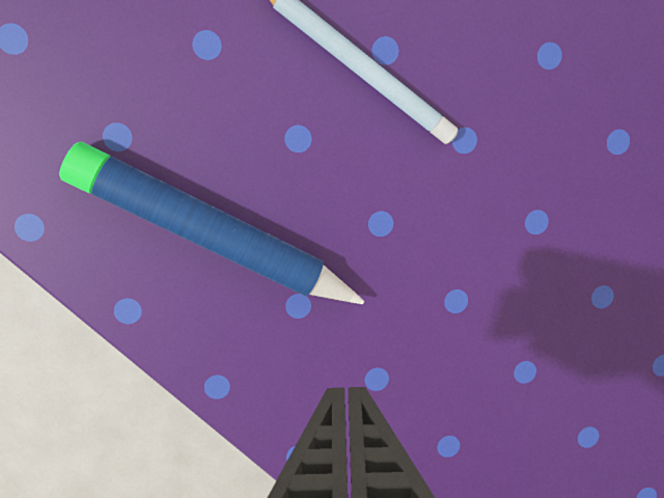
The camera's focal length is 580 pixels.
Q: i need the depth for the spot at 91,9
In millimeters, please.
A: The distance from the camera to the spot at 91,9 is 229mm.
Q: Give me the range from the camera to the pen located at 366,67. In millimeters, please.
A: The pen located at 366,67 sits 239mm from the camera.
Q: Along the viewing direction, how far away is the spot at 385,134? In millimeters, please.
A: The distance from the camera to the spot at 385,134 is 254mm.
